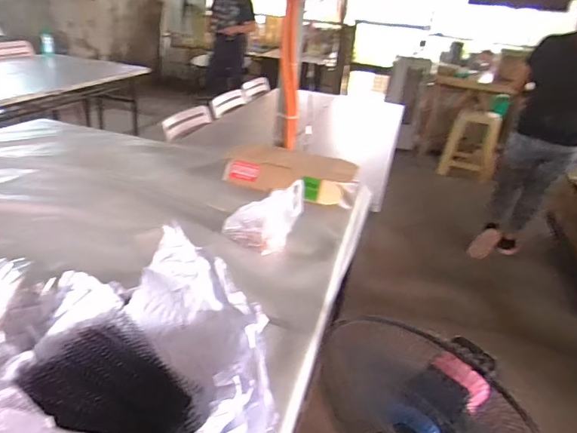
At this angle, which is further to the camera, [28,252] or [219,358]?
[28,252]

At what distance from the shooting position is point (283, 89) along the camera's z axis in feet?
4.11

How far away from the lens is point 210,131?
1.98 meters

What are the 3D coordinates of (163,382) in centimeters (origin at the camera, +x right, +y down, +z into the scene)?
(-15.2, 20.0, 51.3)

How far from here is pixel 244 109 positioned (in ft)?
7.55

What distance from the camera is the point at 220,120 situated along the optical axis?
2101 millimetres

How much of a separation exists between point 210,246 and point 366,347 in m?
0.35

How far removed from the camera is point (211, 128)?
1.99m

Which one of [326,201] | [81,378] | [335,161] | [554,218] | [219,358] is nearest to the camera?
[81,378]

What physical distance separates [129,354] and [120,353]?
11mm

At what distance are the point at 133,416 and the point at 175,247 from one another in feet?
0.68

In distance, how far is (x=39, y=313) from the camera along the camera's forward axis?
0.57 metres

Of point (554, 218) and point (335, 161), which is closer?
point (335, 161)

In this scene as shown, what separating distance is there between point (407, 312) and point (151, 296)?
1.54m

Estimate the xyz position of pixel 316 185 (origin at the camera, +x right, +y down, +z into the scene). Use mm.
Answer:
(69, -77, 1082)

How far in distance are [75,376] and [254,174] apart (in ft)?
2.41

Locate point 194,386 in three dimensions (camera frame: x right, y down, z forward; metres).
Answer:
(-0.113, 0.202, 0.507)

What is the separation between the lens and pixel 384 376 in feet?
2.44

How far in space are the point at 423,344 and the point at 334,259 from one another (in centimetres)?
24.6

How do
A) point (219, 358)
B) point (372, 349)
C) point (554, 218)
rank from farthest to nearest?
point (554, 218) → point (372, 349) → point (219, 358)

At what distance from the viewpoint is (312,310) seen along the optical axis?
2.438 ft

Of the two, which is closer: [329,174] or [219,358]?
[219,358]

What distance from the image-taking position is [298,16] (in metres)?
1.18
